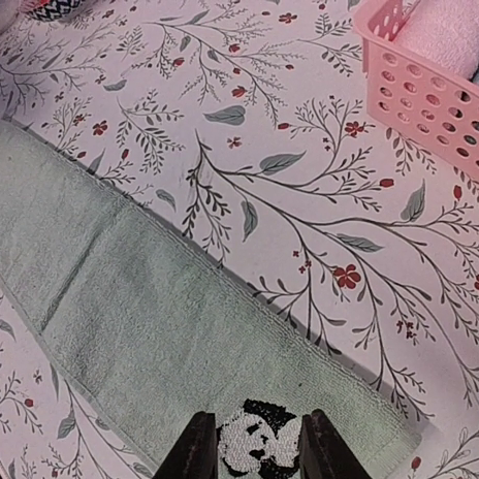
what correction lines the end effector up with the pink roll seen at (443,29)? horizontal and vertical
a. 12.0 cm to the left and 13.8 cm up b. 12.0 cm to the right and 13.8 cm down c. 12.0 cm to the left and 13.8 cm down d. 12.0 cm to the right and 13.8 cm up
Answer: d
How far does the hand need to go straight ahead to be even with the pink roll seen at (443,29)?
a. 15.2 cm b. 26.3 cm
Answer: a
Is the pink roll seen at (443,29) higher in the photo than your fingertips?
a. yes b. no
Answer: a
